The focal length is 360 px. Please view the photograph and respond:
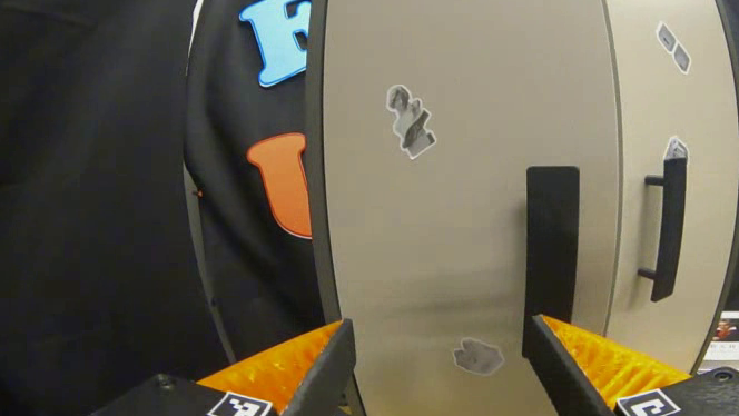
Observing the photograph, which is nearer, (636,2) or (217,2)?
(636,2)

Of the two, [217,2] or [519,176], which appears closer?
[519,176]

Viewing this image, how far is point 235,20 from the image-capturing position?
2.893 feet

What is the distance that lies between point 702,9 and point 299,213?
0.98 m

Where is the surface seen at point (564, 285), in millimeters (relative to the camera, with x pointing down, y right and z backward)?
(69, 139, -227)

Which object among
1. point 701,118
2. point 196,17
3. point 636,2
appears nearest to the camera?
point 636,2

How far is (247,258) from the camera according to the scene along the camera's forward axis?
1.01 meters

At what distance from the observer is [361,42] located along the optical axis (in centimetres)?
28.7

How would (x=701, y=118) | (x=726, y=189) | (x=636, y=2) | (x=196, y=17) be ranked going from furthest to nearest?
(x=196, y=17) > (x=726, y=189) > (x=701, y=118) > (x=636, y=2)

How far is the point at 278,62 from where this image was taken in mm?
913

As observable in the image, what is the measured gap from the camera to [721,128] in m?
0.23

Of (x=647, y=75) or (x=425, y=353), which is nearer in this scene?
(x=647, y=75)

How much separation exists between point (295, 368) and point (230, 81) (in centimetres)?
99.9

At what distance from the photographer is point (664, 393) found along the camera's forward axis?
0.06 m

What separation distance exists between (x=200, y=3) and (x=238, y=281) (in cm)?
95.5

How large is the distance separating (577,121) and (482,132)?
0.230 feet

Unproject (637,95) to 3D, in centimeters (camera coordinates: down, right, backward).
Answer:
(-9.1, 19.0, -19.0)

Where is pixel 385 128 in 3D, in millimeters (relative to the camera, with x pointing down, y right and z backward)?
(-74, 12, -287)

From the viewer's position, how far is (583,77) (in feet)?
0.64

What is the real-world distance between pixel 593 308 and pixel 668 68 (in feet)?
0.78

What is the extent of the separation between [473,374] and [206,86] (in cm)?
101.7

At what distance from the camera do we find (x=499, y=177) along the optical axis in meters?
0.24

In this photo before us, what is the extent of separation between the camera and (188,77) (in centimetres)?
87.6
